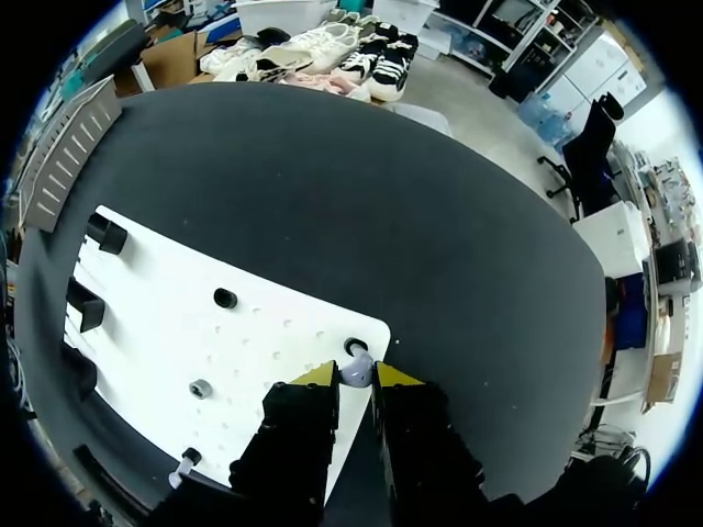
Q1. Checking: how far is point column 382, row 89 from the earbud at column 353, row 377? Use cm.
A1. About 65.4 cm

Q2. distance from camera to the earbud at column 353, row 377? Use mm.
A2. About 88 mm

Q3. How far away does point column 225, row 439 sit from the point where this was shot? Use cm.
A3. About 10.5 cm

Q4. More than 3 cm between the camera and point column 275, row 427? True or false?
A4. True

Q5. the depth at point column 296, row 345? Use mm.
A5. About 126 mm

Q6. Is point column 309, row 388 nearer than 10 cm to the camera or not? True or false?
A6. True

